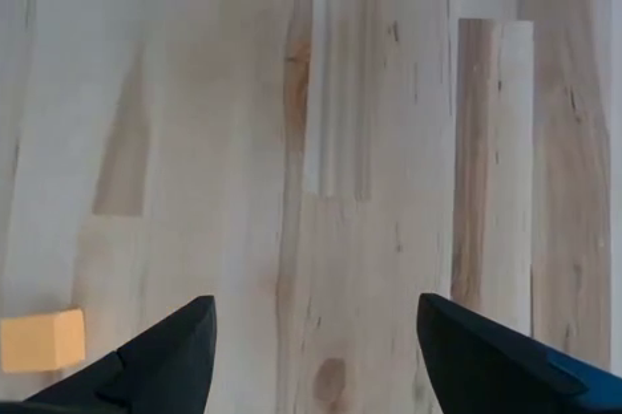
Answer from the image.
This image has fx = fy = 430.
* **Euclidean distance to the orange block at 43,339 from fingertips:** 18 cm
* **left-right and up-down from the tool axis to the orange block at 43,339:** 13 cm left, then 7 cm down
